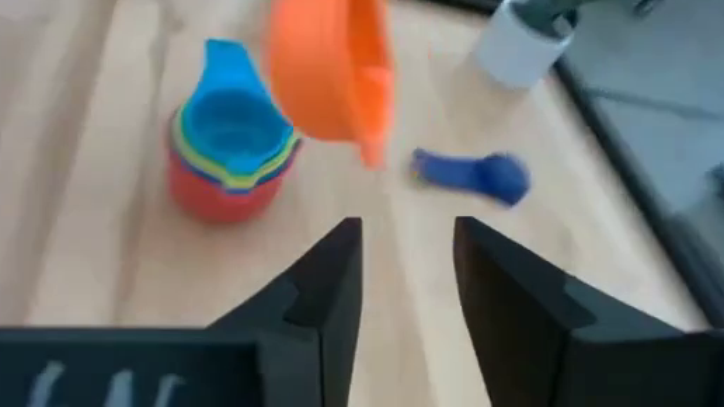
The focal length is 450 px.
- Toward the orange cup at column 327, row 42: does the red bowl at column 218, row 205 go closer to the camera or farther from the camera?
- closer
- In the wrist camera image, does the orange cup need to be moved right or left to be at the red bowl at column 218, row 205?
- left
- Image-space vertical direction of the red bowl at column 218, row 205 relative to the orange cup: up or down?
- down
